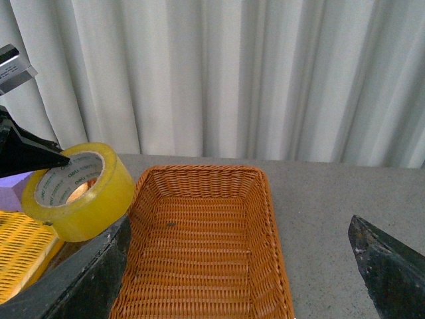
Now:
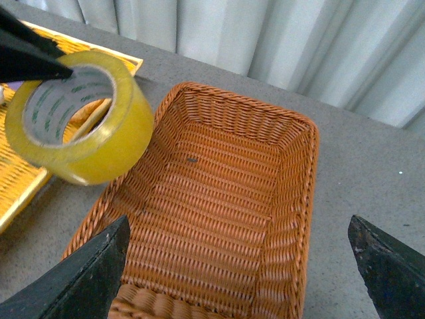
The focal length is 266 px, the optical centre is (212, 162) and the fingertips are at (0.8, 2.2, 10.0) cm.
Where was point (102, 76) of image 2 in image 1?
[92, 158]
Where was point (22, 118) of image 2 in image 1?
[34, 196]
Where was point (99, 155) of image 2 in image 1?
[96, 203]
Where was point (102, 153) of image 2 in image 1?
[98, 201]
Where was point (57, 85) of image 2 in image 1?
[58, 172]
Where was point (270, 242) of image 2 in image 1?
[254, 268]
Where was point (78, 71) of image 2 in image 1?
[73, 158]
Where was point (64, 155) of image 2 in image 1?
[71, 208]
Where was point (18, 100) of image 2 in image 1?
[30, 186]
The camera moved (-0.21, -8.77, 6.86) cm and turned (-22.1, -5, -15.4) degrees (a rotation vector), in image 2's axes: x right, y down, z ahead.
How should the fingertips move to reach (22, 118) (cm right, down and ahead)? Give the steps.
In image 1: (34, 196)
Lens distortion: small
With the camera's turn undone = (34, 196) rotated by (22.1, 5, 15.4) degrees = (68, 47)
Shift in y = 47 - 118 = -71 px
Pixels from centre = 47 - 162 = -115 px
Depth = (focal length × move down - pixels from centre × move ahead) / shift = (266 × (-8.77) - (-115) × 6.86) / (-71) = (-2332.82 - (-788.9)) / (-71) = -1543.92 / (-71) = 21.7 cm
Right of the camera ≈ -15.8 cm
Down from the camera ≈ -3.7 cm
Offset = (right, down, depth) - fingertips = (-15.8, -3.7, 21.7) - (0.8, 2.2, 10.0) = (-16.6, -5.9, 11.7) cm
Would closing now pinch that exact spot? no
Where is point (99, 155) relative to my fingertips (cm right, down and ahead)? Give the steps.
In image 1: (96, 203)
Lens distortion: small
With the camera's turn undone = (96, 203) rotated by (22.1, 5, 15.4) degrees = (126, 71)
Shift in y = 71 - 155 = -84 px
Pixels from centre = 71 - 162 = -91 px
Depth = (focal length × move down - pixels from centre × move ahead) / shift = (266 × (-8.77) - (-91) × 6.86) / (-84) = (-2332.82 - (-624.26)) / (-84) = -1708.56 / (-84) = 20.3 cm
Right of the camera = (x - centre x) × depth / focal length = (99 - 212) × 20.3 / 266 = -8.6 cm
Down from the camera = (y - centre y) × depth / focal length = (155 - 162) × 20.3 / 266 = -0.5 cm
Offset = (right, down, depth) - fingertips = (-8.6, -0.5, 20.3) - (0.8, 2.2, 10.0) = (-9.4, -2.7, 10.3) cm
Would closing now pinch that exact spot? no
